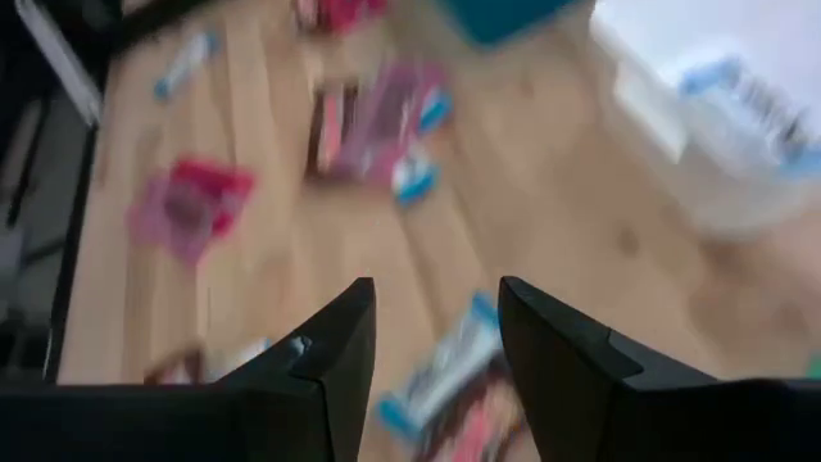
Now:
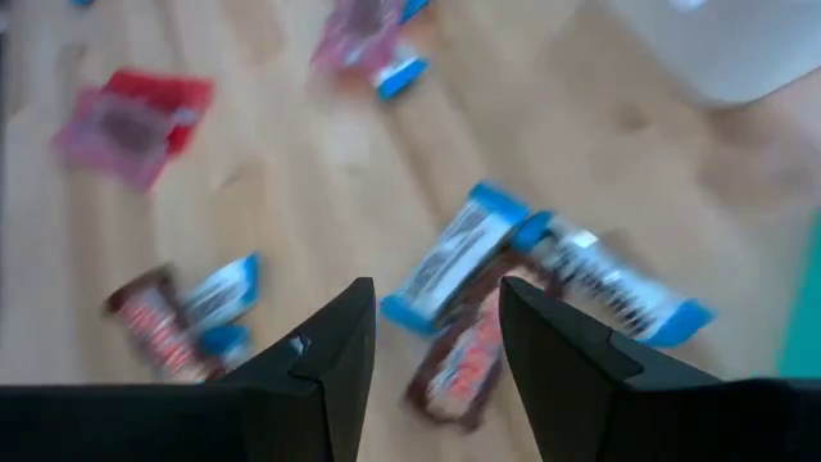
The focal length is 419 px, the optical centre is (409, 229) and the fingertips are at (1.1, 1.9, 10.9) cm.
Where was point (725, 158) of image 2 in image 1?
[719, 295]
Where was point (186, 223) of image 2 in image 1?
[221, 302]
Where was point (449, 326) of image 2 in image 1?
[440, 426]
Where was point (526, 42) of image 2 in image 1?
[533, 158]
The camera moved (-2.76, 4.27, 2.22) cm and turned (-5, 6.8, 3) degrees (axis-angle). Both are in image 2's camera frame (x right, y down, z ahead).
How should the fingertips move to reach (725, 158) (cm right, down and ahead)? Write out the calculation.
Match in image 1: (719, 295)
Lens distortion: small
Without the rotation = (719, 295) rotated by (5, -6.8, -3) degrees = (648, 241)
Parallax in y = 241 − 158 = 83 px
Pixels from centre = 241 − 229 = 12 px
Depth = (focal length × move down − pixels from centre × move ahead) / parallax = (419 × 4.27 − 12 × 2.22) / 83 = (1789.13 − 26.64) / 83 = 1762.49 / 83 = 21.2 cm
Right of the camera ≈ 16.2 cm
Down from the camera ≈ -3.6 cm
Offset = (right, down, depth) − fingertips = (16.2, -3.6, 21.2) − (1.1, 1.9, 10.9) = (15.1, -5.5, 10.3) cm
Would the fingertips close on that exact spot? no
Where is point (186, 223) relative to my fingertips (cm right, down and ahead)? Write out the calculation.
Match in image 1: (221, 302)
Lens distortion: small
Without the rotation = (221, 302) rotated by (5, -6.8, -3) degrees = (164, 280)
Parallax in y = 280 − 223 = 57 px
Pixels from centre = 280 − 229 = 51 px
Depth = (focal length × move down − pixels from centre × move ahead) / parallax = (419 × 4.27 − 51 × 2.22) / 57 = (1789.13 − 113.22) / 57 = 1675.91 / 57 = 29.4 cm
Right of the camera = (x − centre x) × depth / focal length = (186 − 409) × 29.4 / 419 = -15.6 cm
Down from the camera = (y − centre y) × depth / focal length = (223 − 229) × 29.4 / 419 = -0.4 cm
Offset = (right, down, depth) − fingertips = (-15.6, -0.4, 29.4) − (1.1, 1.9, 10.9) = (-16.7, -2.3, 18.5) cm
Would the fingertips close on that exact spot? no
